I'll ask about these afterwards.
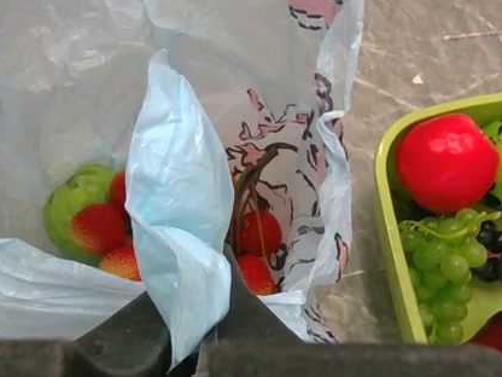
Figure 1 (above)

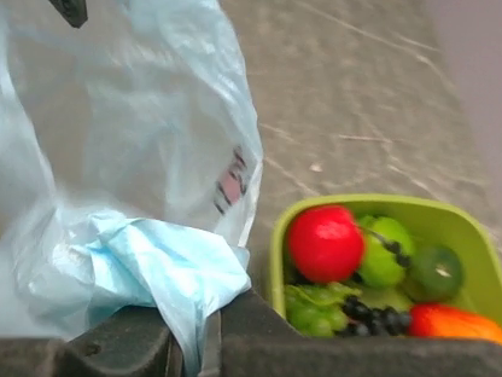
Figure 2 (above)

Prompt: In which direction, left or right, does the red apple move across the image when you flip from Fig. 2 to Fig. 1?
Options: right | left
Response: right

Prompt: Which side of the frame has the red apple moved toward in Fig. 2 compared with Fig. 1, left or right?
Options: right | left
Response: left

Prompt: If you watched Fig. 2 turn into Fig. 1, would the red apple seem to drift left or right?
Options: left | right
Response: right

